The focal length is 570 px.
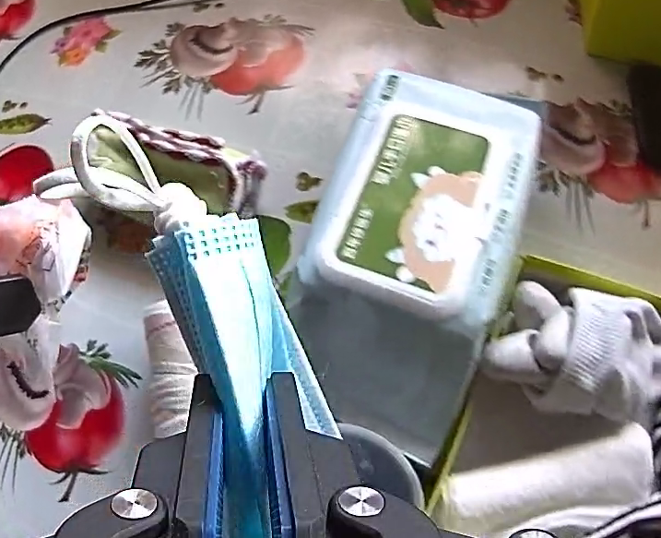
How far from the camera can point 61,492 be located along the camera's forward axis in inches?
10.35

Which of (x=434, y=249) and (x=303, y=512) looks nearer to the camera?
(x=303, y=512)

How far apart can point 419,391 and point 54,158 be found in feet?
0.921

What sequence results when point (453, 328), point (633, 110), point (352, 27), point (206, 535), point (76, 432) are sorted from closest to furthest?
point (206, 535)
point (453, 328)
point (76, 432)
point (633, 110)
point (352, 27)

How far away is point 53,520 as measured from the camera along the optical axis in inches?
10.12

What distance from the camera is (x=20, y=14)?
39.3 cm

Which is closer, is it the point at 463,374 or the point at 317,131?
the point at 463,374

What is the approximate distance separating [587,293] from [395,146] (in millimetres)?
110

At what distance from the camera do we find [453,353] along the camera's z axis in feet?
0.734

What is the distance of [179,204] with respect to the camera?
132mm

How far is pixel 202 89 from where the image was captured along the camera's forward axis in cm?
35.5

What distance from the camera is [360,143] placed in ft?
0.842

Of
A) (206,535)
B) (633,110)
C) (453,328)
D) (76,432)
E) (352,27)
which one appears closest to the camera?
(206,535)

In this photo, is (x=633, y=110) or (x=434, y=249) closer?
(x=434, y=249)

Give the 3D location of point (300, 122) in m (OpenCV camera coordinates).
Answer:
(-0.017, -0.089, 0.338)

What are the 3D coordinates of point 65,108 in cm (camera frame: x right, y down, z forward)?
(-18.7, -11.6, 36.3)

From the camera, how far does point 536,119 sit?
25.9 centimetres

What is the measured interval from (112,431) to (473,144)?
0.755 ft

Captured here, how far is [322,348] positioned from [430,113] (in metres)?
0.119

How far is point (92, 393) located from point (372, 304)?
0.540ft

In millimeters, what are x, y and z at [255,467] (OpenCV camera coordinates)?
(-14, 40, 109)

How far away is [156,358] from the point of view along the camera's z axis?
250 mm

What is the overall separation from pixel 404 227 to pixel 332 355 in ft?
0.205
